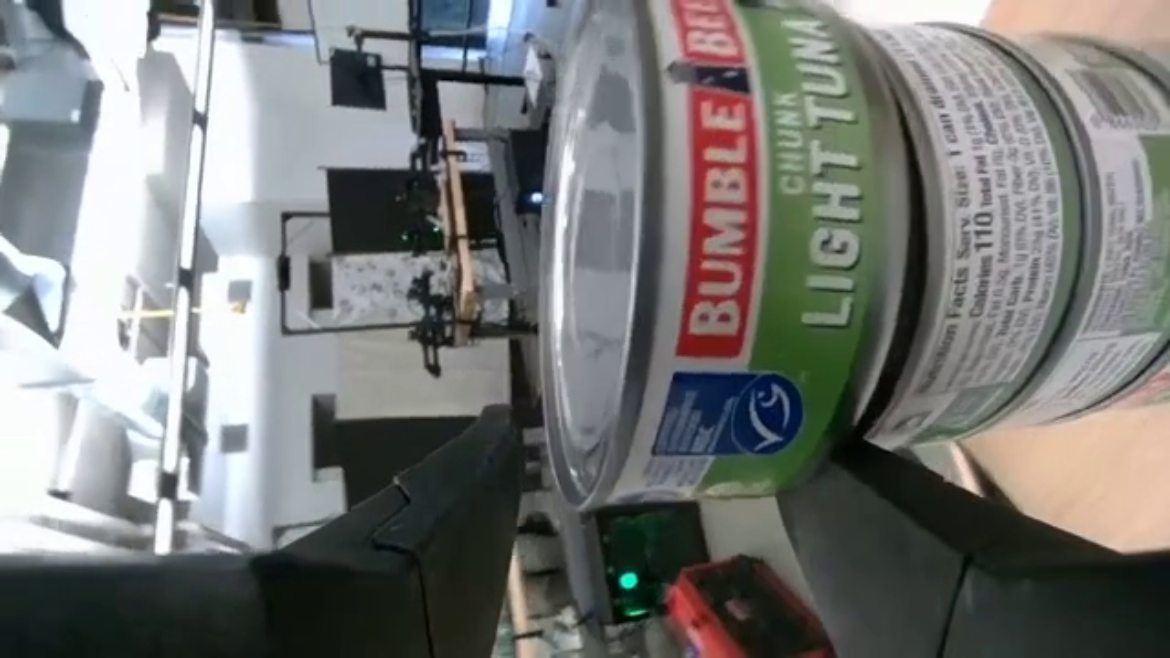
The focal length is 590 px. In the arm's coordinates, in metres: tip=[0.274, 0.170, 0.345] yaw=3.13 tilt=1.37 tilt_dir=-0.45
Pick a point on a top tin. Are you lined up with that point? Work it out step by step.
Top tin: pixel (732, 275)
Spot straight below the gripper: (645, 438)
Offset right in the picture ≈ 0.037 m
Offset up in the picture ≈ 0.024 m
Picture right, in the arm's axes = (cos(yaw), sin(yaw)) = (cos(3.13), sin(3.13)) = (-1.000, 0.012)
Picture up, in the arm's axes = (-sin(yaw), cos(yaw)) = (-0.012, -1.000)
Move = offset right × picture right + offset up × picture up = 0.037 × (-1.000, 0.012) + 0.024 × (-0.012, -1.000) = (-0.037, -0.024) m
Target = tip + move = (0.274, 0.170) + (-0.037, -0.024) = (0.237, 0.146) m
Distance to move = √((-0.037)² + (-0.024)²) = 0.044 m
Lined up (within 0.02 m)? 0.044 ≥ 0.02, so no
